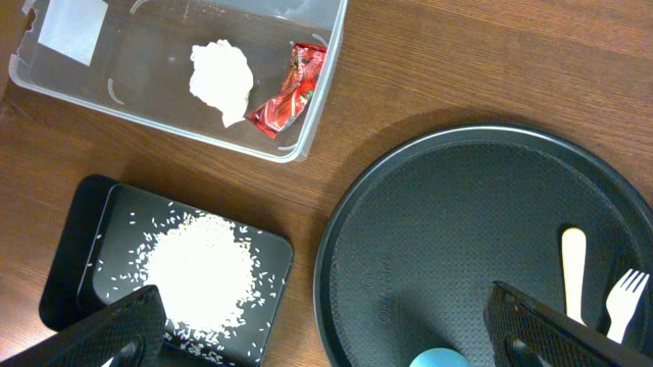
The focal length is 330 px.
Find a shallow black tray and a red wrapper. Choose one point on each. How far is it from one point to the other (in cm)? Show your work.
Shallow black tray: pixel (454, 214), depth ≈ 37.2 cm
Red wrapper: pixel (275, 115), depth ≈ 37.6 cm
Difference in the image plane ≈ 23.0 cm
Depth difference = 37.6 − 37.2 = 0.4 cm
Total distance = √(difference in the image plane² + depth difference²) = √(23.0² + 0.4²) = 23.0 cm
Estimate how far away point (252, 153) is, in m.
0.358
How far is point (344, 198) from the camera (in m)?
0.374
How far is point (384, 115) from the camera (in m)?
0.392
